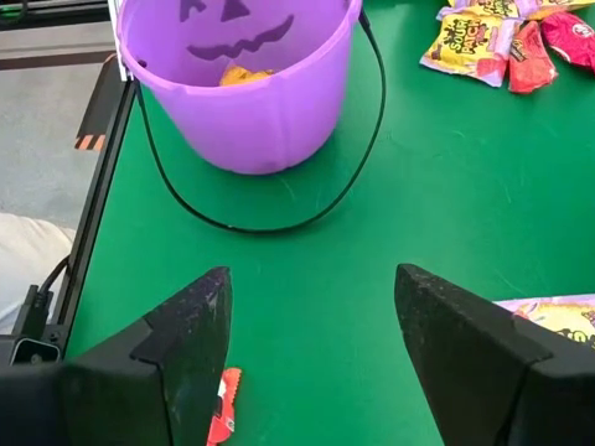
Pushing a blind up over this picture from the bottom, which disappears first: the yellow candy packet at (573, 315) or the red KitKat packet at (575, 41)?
The yellow candy packet
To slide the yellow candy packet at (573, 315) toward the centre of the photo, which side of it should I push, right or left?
Right
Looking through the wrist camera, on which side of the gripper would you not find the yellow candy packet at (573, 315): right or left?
Left
